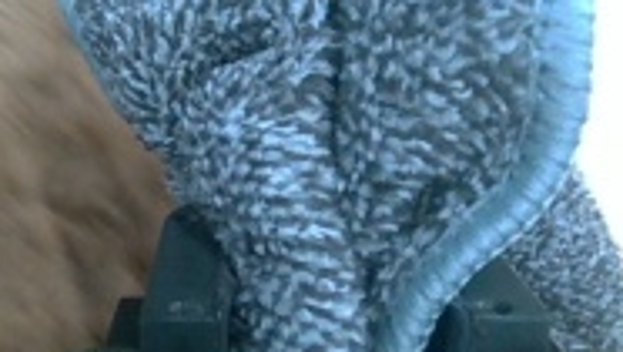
real distance the point at (490, 68) to the point at (417, 259) - 2 cm
the point at (98, 1) depth (from camera) - 9 cm
the point at (199, 41) z distance from camera - 9 cm
measured depth of the point at (417, 259) - 8 cm
the point at (205, 176) distance from viewpoint - 9 cm
depth at the point at (490, 68) - 8 cm
the point at (299, 75) depth value - 9 cm
